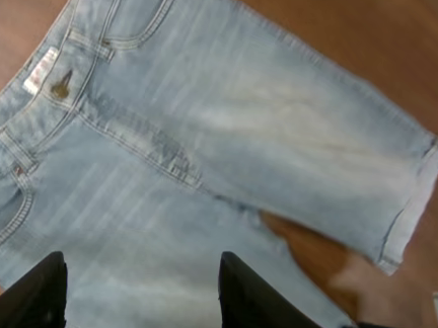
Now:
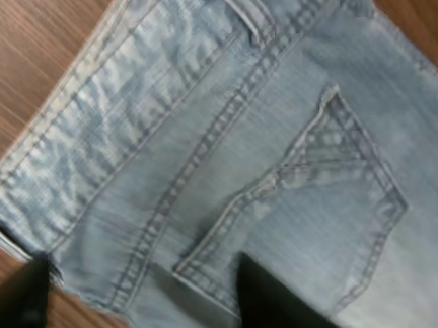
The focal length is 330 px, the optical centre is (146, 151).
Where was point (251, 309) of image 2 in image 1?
on the gripper
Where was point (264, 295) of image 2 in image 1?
on the gripper
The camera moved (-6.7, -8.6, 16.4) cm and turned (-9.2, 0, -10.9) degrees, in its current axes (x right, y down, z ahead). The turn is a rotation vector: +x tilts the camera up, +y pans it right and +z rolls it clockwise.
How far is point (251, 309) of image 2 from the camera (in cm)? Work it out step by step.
Match in image 1: it moves with the camera, so can't triangulate
Estimated depth ~ 7.8 cm
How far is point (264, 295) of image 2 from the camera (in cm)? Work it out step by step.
Match in image 1: it moves with the camera, so can't triangulate
Estimated depth ~ 6.9 cm
